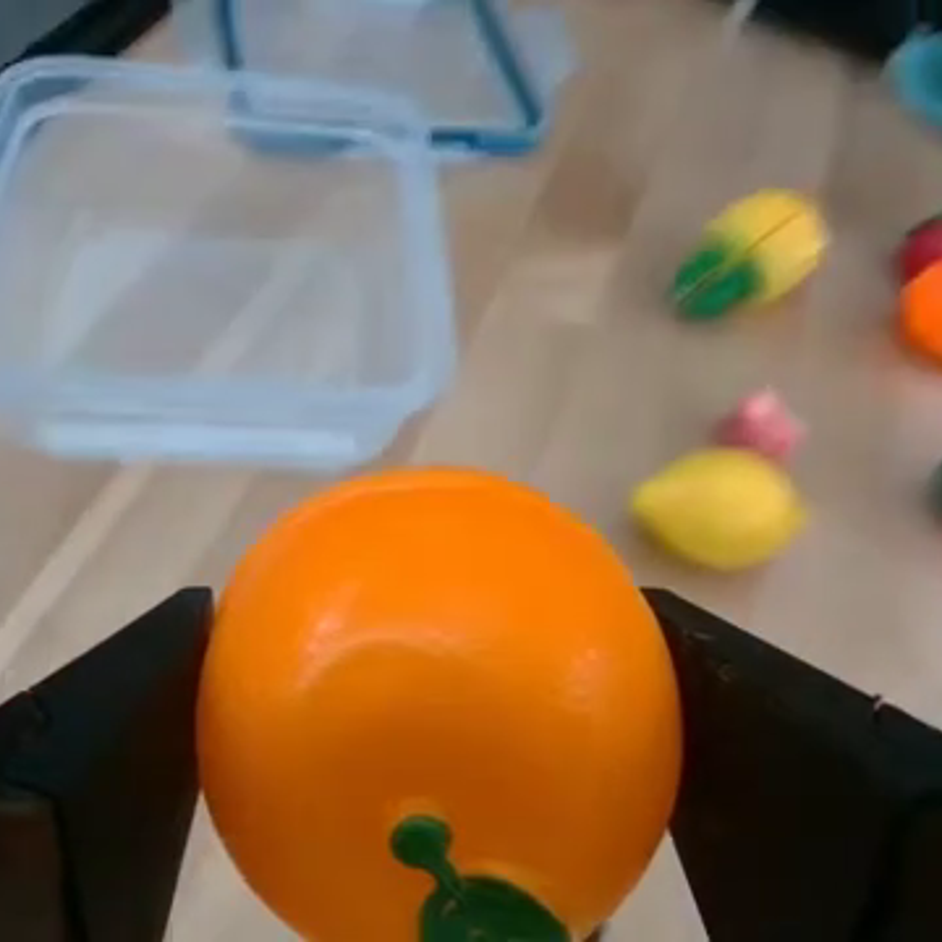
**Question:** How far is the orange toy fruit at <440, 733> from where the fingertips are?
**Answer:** 1.3 inches

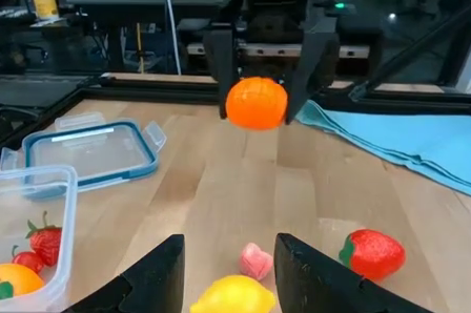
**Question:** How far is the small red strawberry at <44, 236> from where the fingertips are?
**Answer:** 10.0 inches

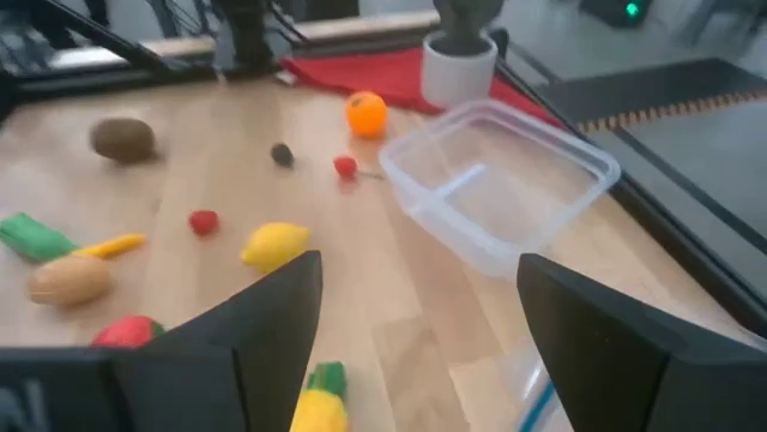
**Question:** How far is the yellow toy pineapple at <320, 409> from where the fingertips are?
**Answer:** 6.7 inches

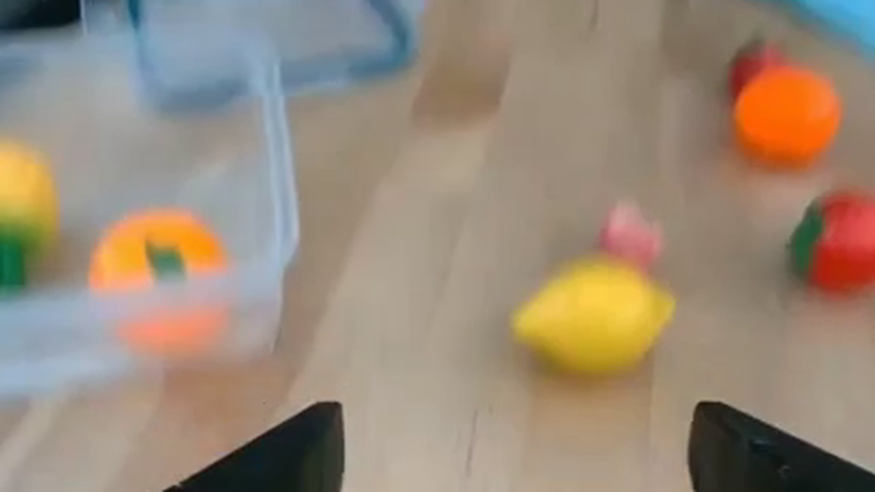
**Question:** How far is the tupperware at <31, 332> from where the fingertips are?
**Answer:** 7.1 inches

